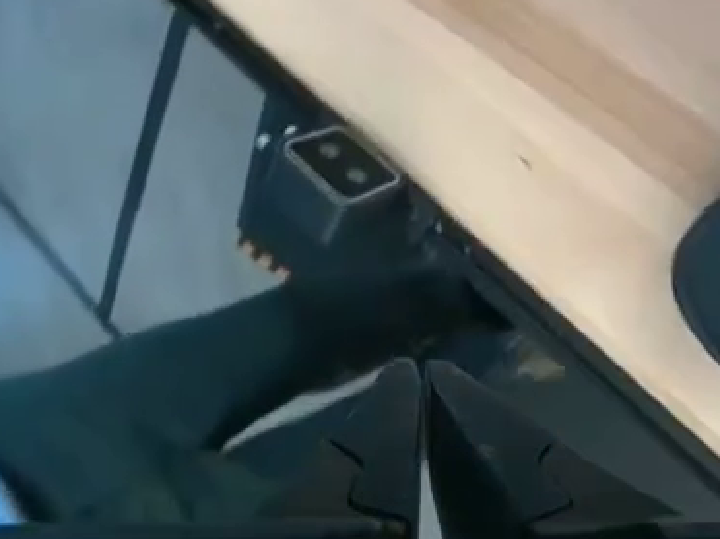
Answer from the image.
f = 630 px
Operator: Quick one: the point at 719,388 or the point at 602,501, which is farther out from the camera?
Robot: the point at 719,388
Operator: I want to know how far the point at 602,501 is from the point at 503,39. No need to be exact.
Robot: 237 millimetres
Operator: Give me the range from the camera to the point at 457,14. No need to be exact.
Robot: 271 millimetres
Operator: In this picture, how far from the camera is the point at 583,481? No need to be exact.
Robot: 64 millimetres
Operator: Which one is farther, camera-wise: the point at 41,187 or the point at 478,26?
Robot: the point at 41,187
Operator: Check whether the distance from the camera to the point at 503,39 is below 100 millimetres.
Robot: no
